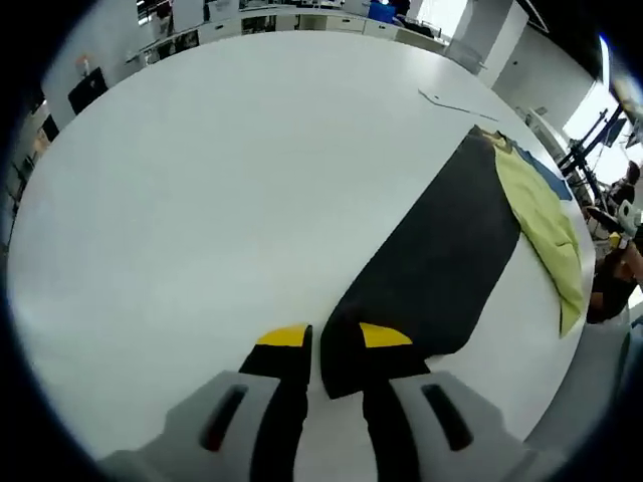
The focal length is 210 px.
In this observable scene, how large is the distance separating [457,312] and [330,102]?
0.277 meters

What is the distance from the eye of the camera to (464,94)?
1.319ft

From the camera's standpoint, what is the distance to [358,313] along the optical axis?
127 millimetres

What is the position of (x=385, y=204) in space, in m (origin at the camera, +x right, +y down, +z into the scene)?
(0.046, -0.027, 0.179)

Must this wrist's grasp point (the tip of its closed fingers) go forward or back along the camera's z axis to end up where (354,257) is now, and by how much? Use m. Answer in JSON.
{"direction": "forward", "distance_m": 0.029}

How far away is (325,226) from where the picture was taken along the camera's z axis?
16.0 cm

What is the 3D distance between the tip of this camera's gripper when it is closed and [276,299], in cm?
3.5

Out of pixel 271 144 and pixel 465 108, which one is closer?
pixel 271 144

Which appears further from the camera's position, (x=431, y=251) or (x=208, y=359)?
(x=431, y=251)

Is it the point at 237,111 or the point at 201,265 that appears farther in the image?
the point at 237,111

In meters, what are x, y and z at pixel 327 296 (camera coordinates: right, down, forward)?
(-0.003, 0.041, 0.138)

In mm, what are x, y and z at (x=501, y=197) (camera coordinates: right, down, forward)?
(232, -52, 217)

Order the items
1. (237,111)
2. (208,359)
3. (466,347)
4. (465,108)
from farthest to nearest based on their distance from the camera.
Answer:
(465,108)
(237,111)
(466,347)
(208,359)

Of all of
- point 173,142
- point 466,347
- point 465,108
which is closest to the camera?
point 466,347

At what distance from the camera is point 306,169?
0.183 m

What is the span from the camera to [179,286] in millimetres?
122

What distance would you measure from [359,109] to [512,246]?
261 millimetres

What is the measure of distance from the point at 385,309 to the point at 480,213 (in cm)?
16.3

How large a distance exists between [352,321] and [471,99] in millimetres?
631

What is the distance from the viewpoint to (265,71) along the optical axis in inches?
10.90

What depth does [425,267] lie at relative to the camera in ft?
0.507

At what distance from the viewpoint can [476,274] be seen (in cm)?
16.0

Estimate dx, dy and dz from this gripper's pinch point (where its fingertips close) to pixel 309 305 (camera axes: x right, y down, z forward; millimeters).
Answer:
(-12, -4, 9)

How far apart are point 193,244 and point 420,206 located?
196 mm

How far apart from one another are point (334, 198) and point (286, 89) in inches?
8.02

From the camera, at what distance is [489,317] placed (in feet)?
0.478

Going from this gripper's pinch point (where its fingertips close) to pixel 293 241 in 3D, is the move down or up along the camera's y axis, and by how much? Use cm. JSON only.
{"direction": "up", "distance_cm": 4.6}
